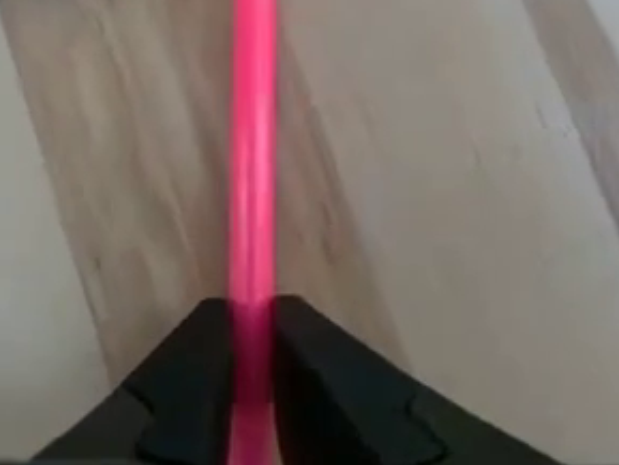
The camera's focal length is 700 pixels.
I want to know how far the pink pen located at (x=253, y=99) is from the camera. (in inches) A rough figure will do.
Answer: Approx. 4 in
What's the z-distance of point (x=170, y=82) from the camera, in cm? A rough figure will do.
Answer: Approx. 11 cm
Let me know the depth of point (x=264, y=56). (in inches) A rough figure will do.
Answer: Approx. 4 in
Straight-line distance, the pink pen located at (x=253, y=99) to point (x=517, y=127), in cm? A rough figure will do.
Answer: Approx. 5 cm
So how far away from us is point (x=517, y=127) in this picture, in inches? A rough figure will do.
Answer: Approx. 5 in
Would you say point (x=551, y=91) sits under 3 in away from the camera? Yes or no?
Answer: No
